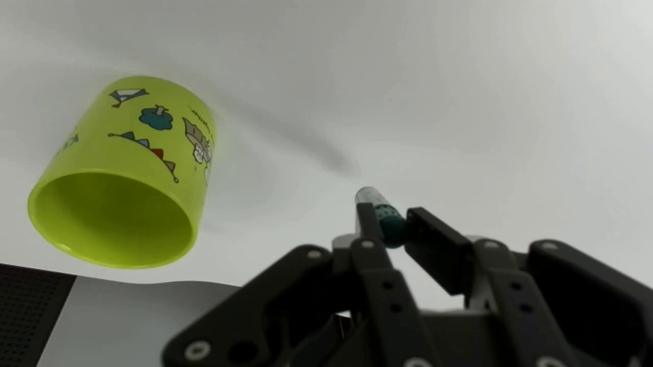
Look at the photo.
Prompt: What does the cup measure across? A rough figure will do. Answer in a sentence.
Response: It's about 8 centimetres across.

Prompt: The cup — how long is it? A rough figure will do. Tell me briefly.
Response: 12 centimetres end to end.

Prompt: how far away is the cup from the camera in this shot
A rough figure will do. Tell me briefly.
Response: Roughly 21 centimetres from the viewpoint.

